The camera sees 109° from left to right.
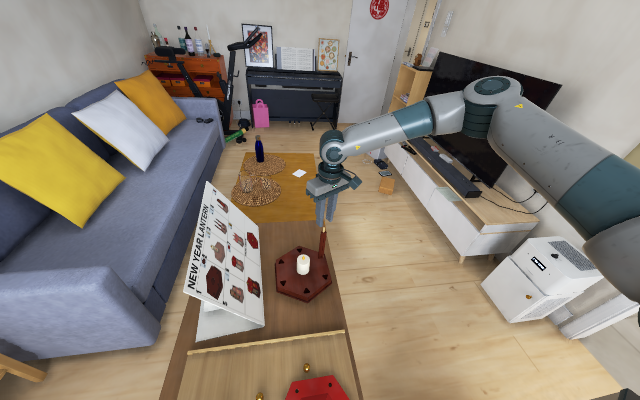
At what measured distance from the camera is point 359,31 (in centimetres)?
321.9

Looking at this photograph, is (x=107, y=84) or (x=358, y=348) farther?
(x=107, y=84)

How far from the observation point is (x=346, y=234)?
6.640ft

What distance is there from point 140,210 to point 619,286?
1.950 meters

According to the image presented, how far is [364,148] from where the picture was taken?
0.543 m

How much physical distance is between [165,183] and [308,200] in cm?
108.2

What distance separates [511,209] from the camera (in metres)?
1.656

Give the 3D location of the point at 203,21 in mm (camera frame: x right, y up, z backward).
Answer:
(-1522, 2331, -2992)

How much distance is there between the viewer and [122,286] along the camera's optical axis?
3.320ft

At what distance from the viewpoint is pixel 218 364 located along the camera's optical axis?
24.01 inches

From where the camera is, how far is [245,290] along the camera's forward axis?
0.693 meters

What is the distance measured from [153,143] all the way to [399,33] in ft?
11.411

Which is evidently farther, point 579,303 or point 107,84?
point 107,84

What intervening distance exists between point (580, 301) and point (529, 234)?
1.529 feet

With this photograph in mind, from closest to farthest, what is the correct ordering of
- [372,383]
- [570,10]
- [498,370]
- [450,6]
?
[372,383]
[498,370]
[570,10]
[450,6]

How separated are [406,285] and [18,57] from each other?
9.878 ft

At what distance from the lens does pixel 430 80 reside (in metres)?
2.342

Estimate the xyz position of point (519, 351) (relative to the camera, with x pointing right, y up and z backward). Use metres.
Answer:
(1.212, -0.921, -1.392)

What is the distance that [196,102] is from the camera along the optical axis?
2.570 metres

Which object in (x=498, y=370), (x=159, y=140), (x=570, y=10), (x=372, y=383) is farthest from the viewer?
(x=159, y=140)

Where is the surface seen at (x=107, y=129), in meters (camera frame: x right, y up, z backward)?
(-1.487, 0.493, -1.603)

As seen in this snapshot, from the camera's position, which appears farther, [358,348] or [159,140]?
[159,140]

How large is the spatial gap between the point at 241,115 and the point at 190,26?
124.7cm
